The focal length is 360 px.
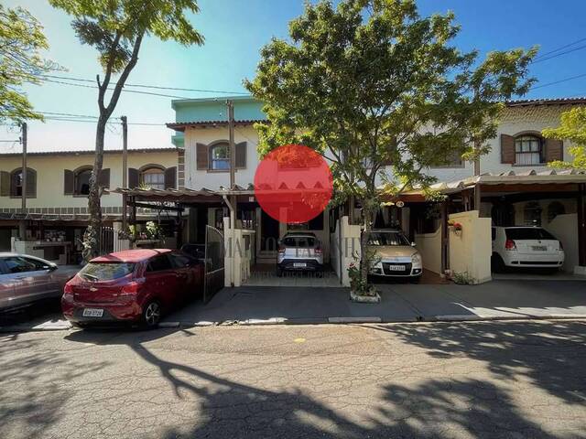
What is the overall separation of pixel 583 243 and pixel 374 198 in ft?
27.4

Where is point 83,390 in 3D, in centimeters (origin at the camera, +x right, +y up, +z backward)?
(-245, -201, -417)

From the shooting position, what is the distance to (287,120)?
8.70 metres

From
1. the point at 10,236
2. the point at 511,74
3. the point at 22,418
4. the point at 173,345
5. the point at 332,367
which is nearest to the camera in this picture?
the point at 22,418

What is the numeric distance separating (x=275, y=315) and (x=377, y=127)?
510 cm

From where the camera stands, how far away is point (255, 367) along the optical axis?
4.85m

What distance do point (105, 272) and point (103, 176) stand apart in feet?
44.1

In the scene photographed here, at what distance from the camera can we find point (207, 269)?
9133mm

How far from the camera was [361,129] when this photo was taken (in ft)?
28.4

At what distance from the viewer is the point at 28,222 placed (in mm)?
15945

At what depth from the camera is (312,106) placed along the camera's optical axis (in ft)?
26.9

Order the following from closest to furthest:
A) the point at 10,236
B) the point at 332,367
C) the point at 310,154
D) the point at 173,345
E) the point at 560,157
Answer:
the point at 332,367 → the point at 173,345 → the point at 310,154 → the point at 560,157 → the point at 10,236

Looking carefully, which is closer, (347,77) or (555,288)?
(347,77)

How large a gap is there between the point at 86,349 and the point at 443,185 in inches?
414

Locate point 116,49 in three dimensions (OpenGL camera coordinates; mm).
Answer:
(-4952, 4772, -10016)

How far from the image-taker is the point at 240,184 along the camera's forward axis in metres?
16.1

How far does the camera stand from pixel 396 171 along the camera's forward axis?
28.4 ft

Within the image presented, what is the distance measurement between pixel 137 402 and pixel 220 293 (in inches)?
246

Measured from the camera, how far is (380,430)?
315cm

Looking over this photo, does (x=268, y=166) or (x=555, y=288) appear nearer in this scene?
(x=555, y=288)

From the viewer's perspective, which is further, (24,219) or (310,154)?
(24,219)

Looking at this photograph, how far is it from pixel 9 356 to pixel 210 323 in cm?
328

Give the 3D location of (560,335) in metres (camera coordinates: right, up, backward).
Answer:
(4.55, -1.97, -6.06)
